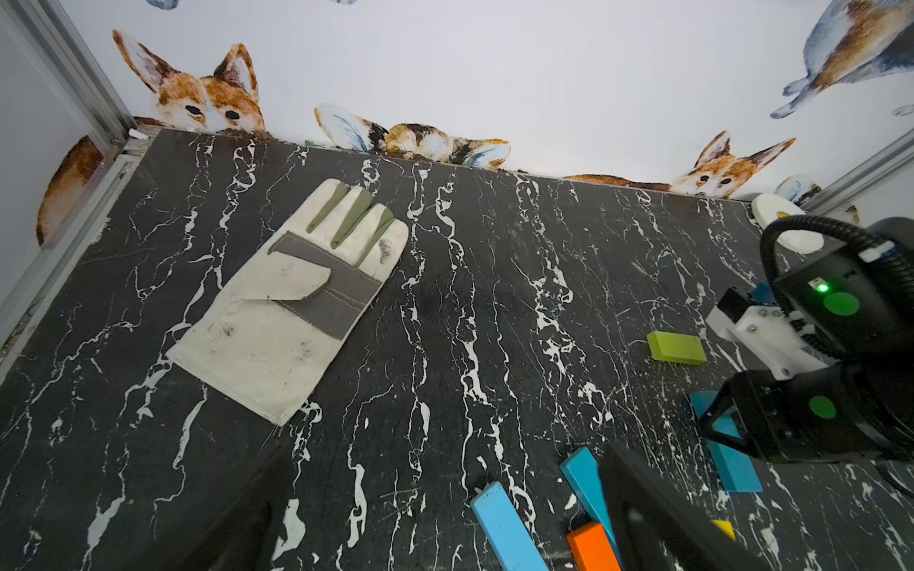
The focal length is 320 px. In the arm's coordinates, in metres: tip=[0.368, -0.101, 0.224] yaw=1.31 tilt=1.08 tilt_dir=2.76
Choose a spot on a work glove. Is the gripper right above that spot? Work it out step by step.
Work glove: at (264, 341)
Going straight down, the gripper lands at: (394, 492)
Error right in the image: about -0.131 m
Error up in the image: about 0.112 m
Image right, in the arm's axes = (cos(yaw), sin(yaw)) = (cos(1.31), sin(1.31)) = (0.258, 0.966)
Image up, in the arm's axes = (-sin(yaw), cos(yaw)) = (-0.966, 0.258)
Move = error right * image right + error up * image up = -0.131 * (0.258, 0.966) + 0.112 * (-0.966, 0.258) = (-0.142, -0.098) m
New position = tip + move = (0.368, -0.101) + (-0.142, -0.098) = (0.226, -0.199) m
Length of the move = sqrt((-0.142)^2 + (-0.098)^2) = 0.173 m
Lined up (within 0.02 m)? 0.173 >= 0.02, so no
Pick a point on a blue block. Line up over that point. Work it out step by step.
Blue block: at (493, 508)
Going straight down, the gripper lands at: (394, 492)
Error right in the image: about 0.079 m
Error up in the image: about -0.010 m
Image right, in the arm's axes = (cos(yaw), sin(yaw)) = (cos(1.31), sin(1.31)) = (0.258, 0.966)
Image up, in the arm's axes = (-sin(yaw), cos(yaw)) = (-0.966, 0.258)
Move = error right * image right + error up * image up = 0.079 * (0.258, 0.966) + (-0.010) * (-0.966, 0.258) = (0.030, 0.074) m
New position = tip + move = (0.368, -0.101) + (0.030, 0.074) = (0.398, -0.027) m
Length of the move = sqrt(0.030^2 + 0.074^2) = 0.080 m
Lined up before the move (within 0.02 m)? 0.080 >= 0.02, so no
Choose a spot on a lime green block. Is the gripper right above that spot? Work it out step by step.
Lime green block: at (677, 348)
Going straight down, the gripper lands at: (394, 492)
Error right in the image: about 0.318 m
Error up in the image: about 0.136 m
Image right, in the arm's axes = (cos(yaw), sin(yaw)) = (cos(1.31), sin(1.31)) = (0.258, 0.966)
Image up, in the arm's axes = (-sin(yaw), cos(yaw)) = (-0.966, 0.258)
Move = error right * image right + error up * image up = 0.318 * (0.258, 0.966) + 0.136 * (-0.966, 0.258) = (-0.049, 0.342) m
New position = tip + move = (0.368, -0.101) + (-0.049, 0.342) = (0.319, 0.241) m
Length of the move = sqrt((-0.049)^2 + 0.342^2) = 0.345 m
Lined up (within 0.02 m)? 0.345 >= 0.02, so no
